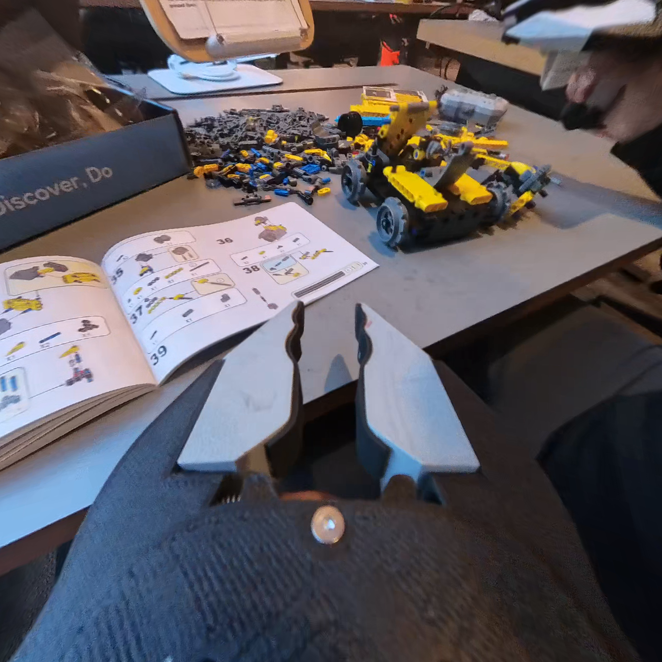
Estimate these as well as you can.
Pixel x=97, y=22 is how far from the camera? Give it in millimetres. 1263
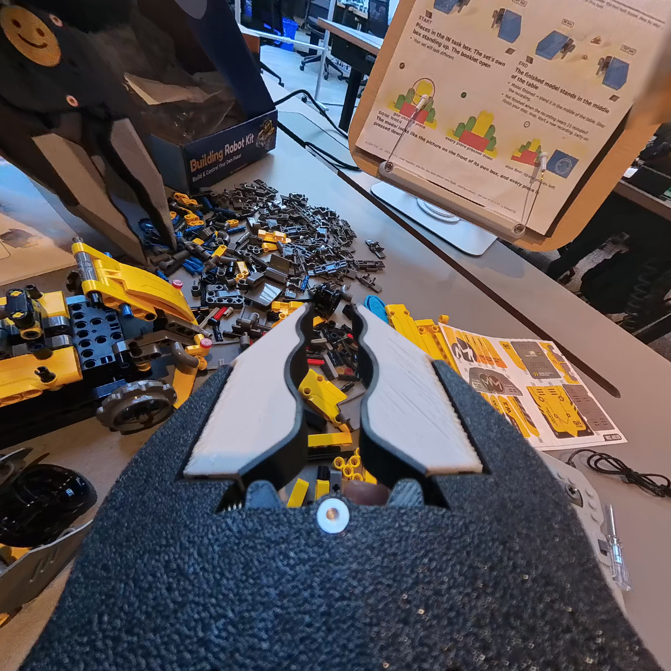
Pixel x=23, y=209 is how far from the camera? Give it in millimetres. 261
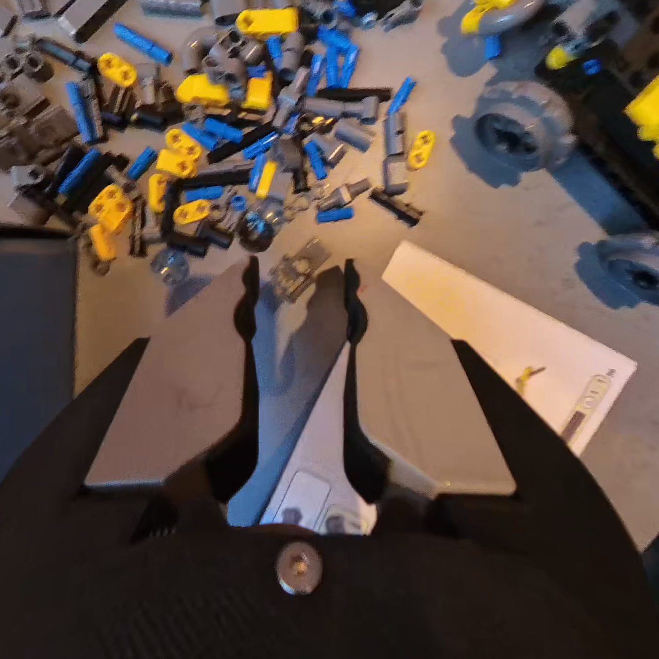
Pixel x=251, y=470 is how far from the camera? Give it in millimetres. 80
